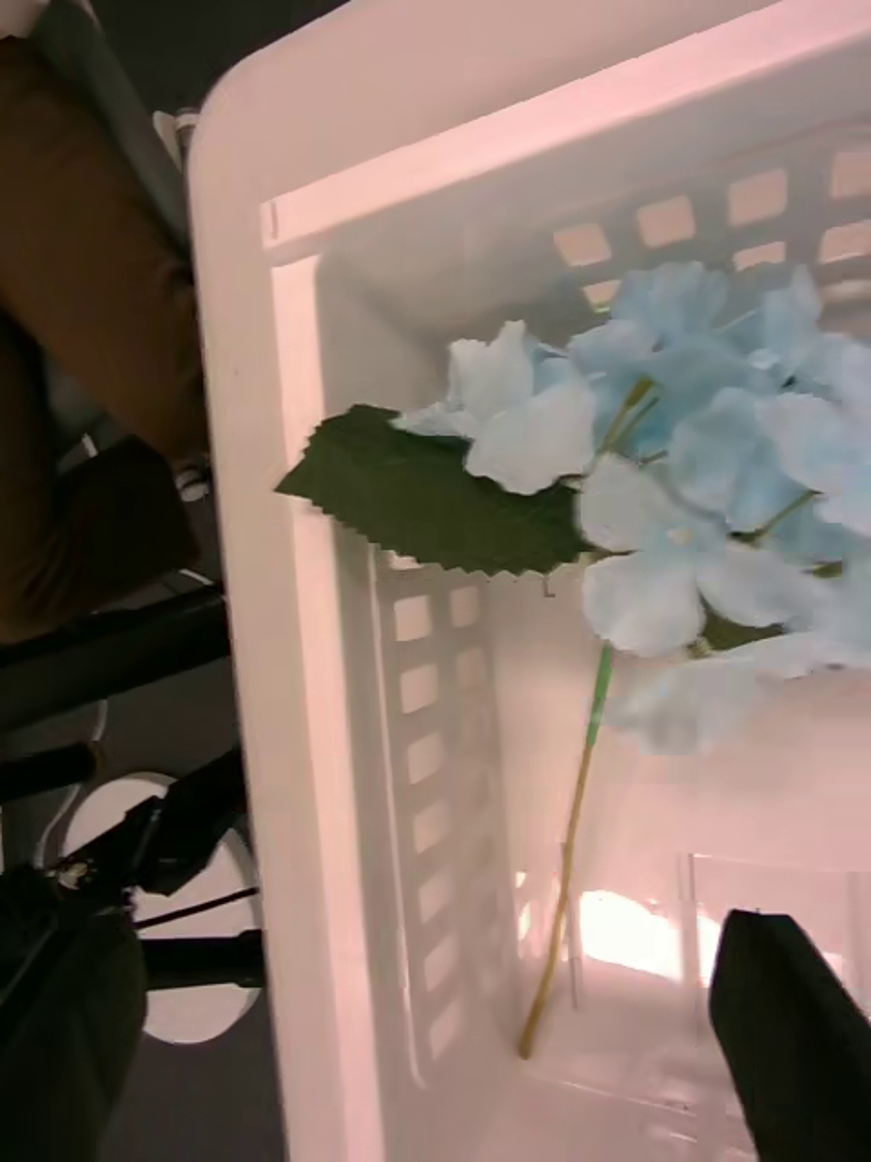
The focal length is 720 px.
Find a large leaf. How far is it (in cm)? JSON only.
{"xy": [421, 498], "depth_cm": 19.8}
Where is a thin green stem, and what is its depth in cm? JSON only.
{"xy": [603, 676], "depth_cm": 28.2}
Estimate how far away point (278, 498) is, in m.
0.37
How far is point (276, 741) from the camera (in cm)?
37.8
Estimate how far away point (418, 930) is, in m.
0.25
